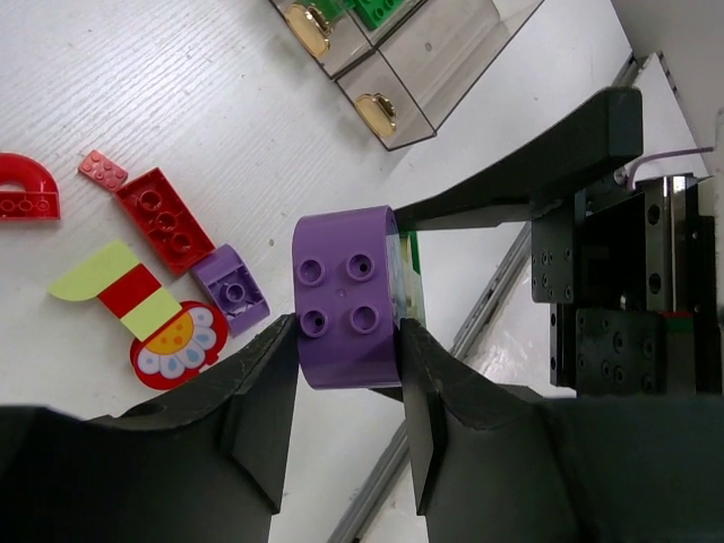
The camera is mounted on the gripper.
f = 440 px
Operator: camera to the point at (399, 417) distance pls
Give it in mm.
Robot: That's 419 millimeters.
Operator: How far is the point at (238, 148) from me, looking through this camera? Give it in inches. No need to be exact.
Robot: Its depth is about 13 inches.
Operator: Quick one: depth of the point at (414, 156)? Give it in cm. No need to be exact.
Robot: Depth: 42 centimeters.
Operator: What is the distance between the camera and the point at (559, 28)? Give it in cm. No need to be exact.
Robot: The point at (559, 28) sits about 53 centimeters away.
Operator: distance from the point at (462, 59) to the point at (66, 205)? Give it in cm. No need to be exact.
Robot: The distance is about 38 centimeters.
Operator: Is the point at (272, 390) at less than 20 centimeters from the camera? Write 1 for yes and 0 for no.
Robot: 1
